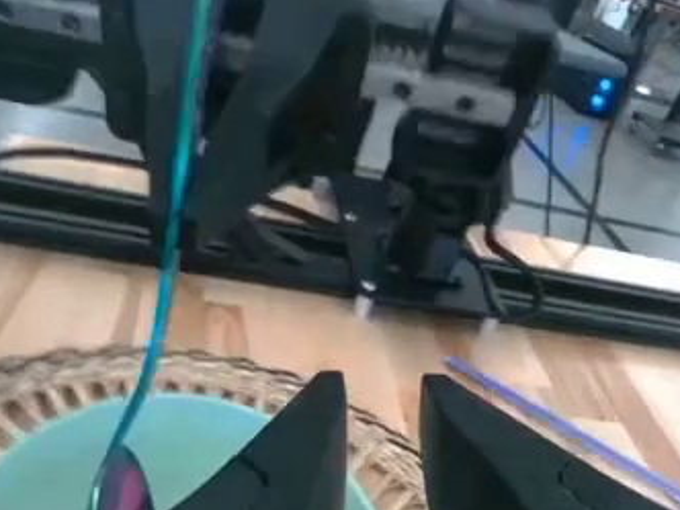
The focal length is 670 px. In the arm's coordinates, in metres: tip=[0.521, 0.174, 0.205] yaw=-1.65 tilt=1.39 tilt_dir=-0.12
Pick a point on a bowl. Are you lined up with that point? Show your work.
Bowl: at (25, 498)
Spot straight below the gripper: below the image
Gap right in the image ≈ -0.090 m
Gap up in the image ≈ 0.084 m
Image right, in the arm's axes = (cos(yaw), sin(yaw)) = (cos(-1.65), sin(-1.65)) = (-0.079, -0.997)
Image up, in the arm's axes = (-sin(yaw), cos(yaw)) = (0.997, -0.079)
Move = gap right × image right + gap up × image up = -0.090 × (-0.079, -0.997) + 0.084 × (0.997, -0.079) = (0.091, 0.083) m
Target = tip + move = (0.521, 0.174) + (0.091, 0.083) = (0.612, 0.257) m
Distance to move = √(0.091² + 0.083²) = 0.123 m
Lined up (within 0.02 m)? 0.123 ≥ 0.02, so no
